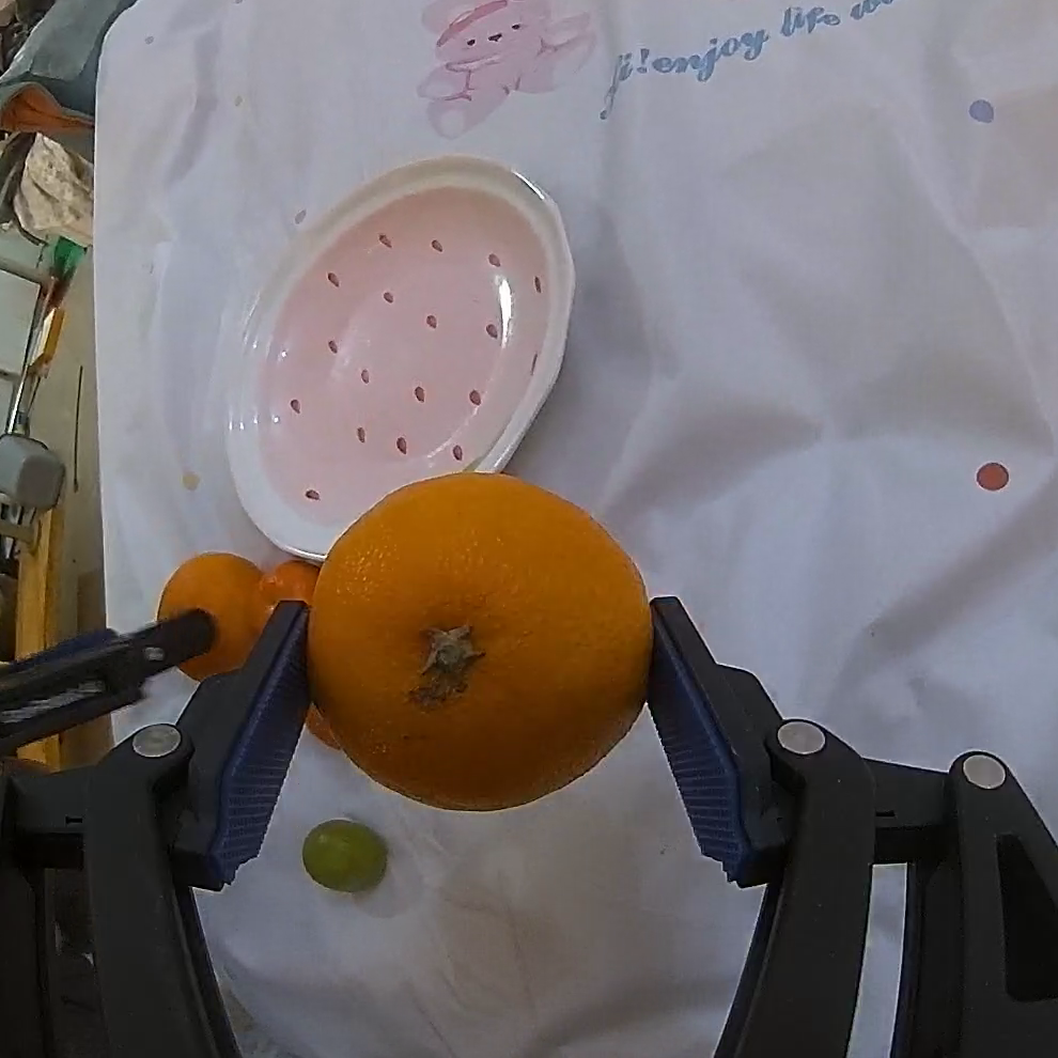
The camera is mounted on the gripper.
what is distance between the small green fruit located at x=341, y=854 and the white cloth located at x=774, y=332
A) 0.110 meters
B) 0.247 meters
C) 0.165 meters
B
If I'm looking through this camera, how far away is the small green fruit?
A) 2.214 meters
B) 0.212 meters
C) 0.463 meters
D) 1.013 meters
B
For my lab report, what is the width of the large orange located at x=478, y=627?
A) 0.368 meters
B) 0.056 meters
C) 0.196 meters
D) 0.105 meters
B
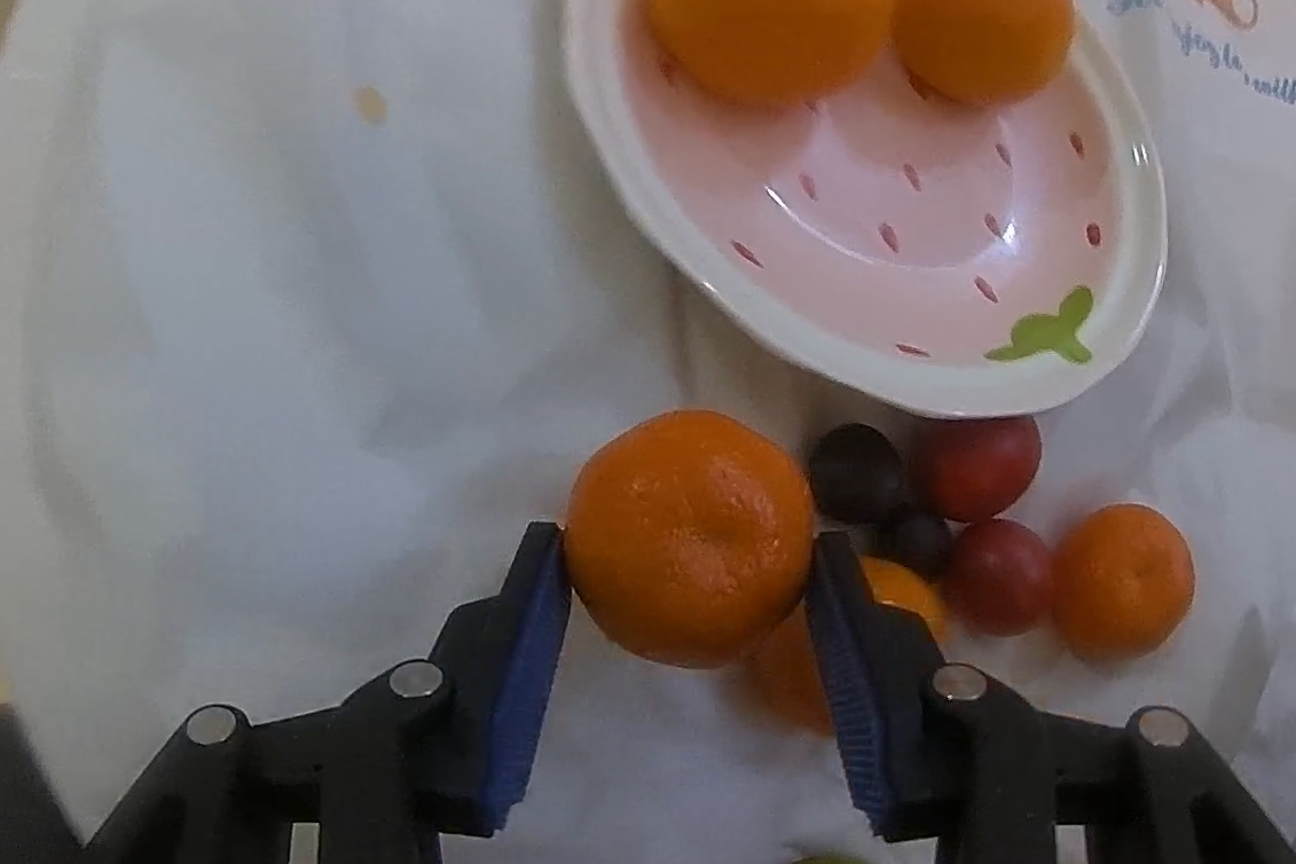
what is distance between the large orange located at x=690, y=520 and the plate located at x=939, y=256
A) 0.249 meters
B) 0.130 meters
B
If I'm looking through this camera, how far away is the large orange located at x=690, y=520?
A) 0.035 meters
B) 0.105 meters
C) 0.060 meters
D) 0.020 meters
B
